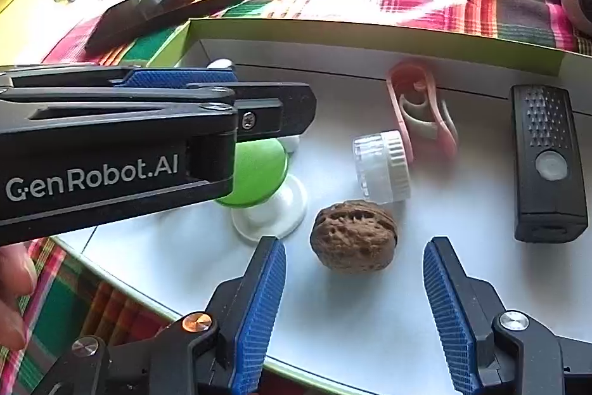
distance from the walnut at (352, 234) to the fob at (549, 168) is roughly 0.075 m
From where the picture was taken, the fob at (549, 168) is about 0.130 m away.
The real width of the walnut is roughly 0.029 m.
